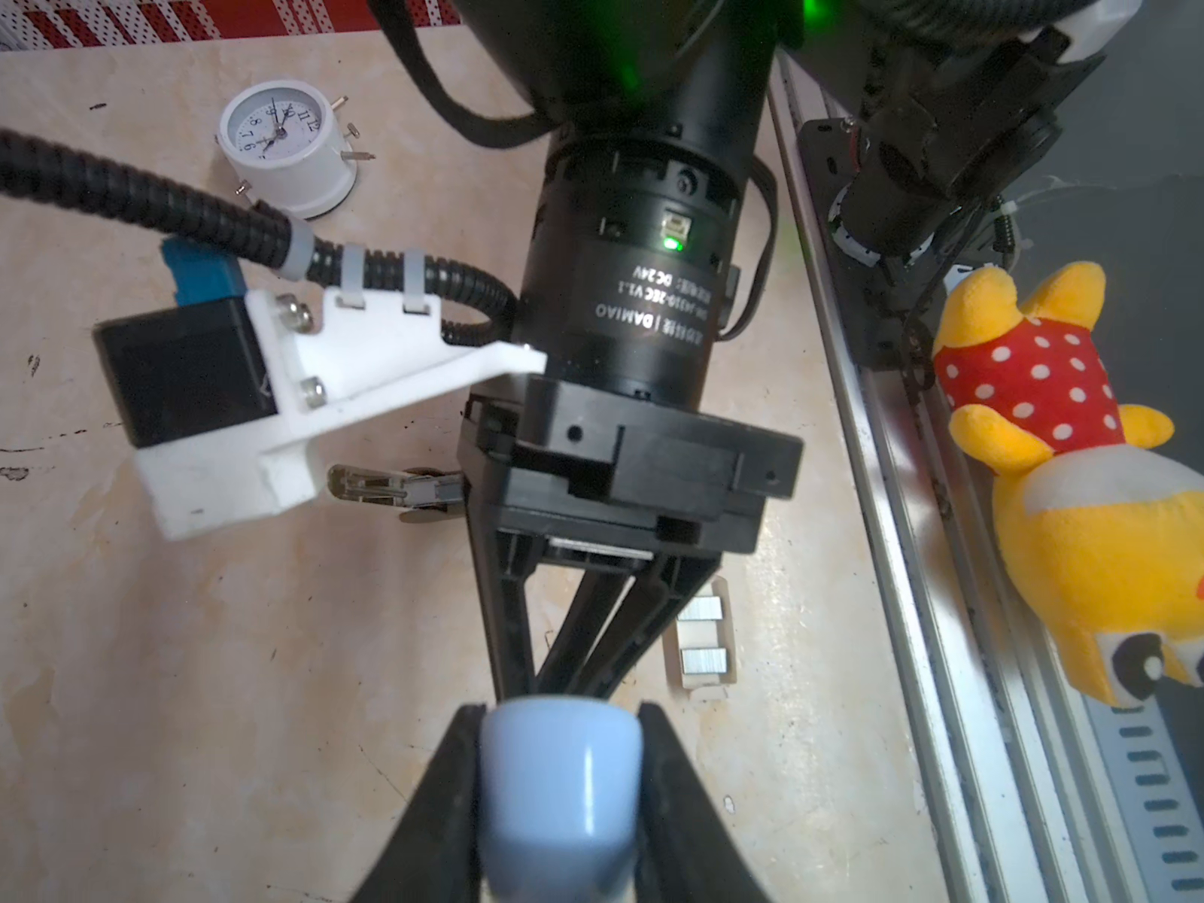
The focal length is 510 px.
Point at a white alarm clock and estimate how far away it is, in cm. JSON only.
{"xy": [272, 129], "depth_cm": 37.2}
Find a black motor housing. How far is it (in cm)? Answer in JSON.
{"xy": [639, 313], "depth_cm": 11.9}
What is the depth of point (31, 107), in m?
0.436
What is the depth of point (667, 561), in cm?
13.0
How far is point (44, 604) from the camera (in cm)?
31.4
